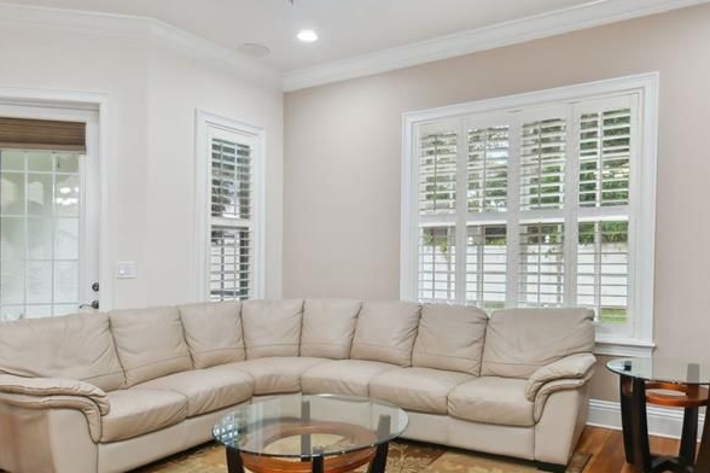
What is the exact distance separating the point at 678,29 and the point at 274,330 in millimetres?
3642

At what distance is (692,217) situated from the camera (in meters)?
3.57

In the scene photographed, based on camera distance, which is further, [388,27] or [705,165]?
[388,27]

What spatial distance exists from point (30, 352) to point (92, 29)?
2376mm

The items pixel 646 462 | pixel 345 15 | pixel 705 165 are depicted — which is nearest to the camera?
pixel 646 462

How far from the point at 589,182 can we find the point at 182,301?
3276mm

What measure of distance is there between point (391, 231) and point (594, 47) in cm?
212

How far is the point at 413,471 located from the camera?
3246 mm

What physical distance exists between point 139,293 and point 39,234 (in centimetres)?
84

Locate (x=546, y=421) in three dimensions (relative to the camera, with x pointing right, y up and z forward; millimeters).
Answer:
(1108, -1067, 3186)

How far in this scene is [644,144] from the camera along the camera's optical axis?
3.74 metres

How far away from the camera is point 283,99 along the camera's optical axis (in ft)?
18.6

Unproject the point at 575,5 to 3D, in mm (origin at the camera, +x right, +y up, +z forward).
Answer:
(1550, 1613, 3916)

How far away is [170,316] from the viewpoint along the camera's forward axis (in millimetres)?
4173

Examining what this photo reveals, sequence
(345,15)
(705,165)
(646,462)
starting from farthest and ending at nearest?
1. (345,15)
2. (705,165)
3. (646,462)

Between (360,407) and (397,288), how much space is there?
1.92 m

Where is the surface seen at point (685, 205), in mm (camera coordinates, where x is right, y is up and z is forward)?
(2166, 200, 3593)

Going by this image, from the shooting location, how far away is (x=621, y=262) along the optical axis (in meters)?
3.81

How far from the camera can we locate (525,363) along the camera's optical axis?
375 cm

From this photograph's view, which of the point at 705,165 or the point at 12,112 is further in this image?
the point at 12,112

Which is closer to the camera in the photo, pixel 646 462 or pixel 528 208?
pixel 646 462

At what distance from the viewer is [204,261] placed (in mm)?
4889

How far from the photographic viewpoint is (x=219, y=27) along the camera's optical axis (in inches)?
177
